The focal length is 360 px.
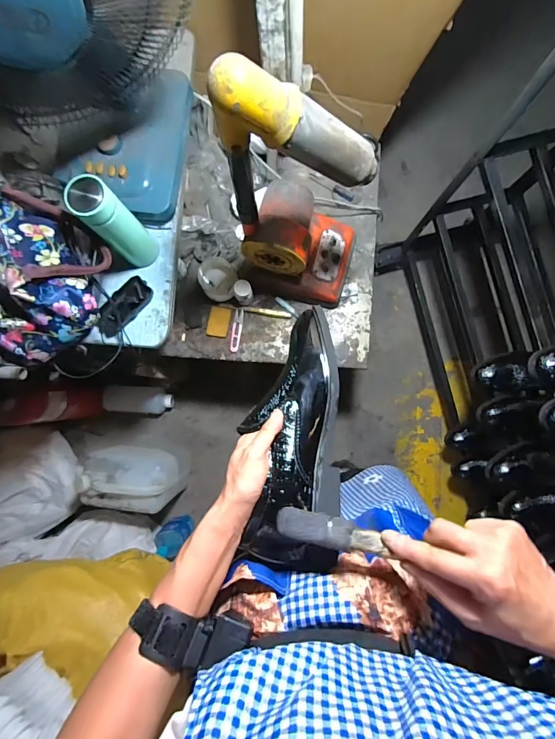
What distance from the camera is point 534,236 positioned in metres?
0.895

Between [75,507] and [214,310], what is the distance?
2.610 ft

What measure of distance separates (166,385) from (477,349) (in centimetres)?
94.7

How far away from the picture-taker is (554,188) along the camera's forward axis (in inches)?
26.44

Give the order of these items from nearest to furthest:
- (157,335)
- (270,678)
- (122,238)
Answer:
(270,678)
(122,238)
(157,335)

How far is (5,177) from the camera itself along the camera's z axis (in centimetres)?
62.3

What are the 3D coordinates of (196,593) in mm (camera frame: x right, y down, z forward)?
(-71, 196, 312)

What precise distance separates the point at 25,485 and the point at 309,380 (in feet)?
3.745

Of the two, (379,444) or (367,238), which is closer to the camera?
(367,238)

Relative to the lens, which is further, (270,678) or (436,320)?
(436,320)

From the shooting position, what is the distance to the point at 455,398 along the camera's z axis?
4.017 feet

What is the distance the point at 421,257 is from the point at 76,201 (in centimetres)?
110.1

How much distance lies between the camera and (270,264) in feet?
2.435

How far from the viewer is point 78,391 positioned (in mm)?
1058

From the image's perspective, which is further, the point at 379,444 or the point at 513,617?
the point at 379,444

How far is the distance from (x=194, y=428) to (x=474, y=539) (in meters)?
1.122

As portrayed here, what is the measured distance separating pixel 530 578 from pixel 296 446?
20.9cm

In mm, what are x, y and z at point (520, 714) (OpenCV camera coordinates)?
(142, 203, 209)

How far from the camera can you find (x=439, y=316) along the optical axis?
1265mm

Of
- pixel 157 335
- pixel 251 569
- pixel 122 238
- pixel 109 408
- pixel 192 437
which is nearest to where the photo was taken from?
pixel 251 569

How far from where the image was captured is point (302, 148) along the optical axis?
422 millimetres

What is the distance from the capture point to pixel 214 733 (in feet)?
0.644

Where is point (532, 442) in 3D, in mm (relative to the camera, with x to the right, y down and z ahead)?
(591, 170, 826)
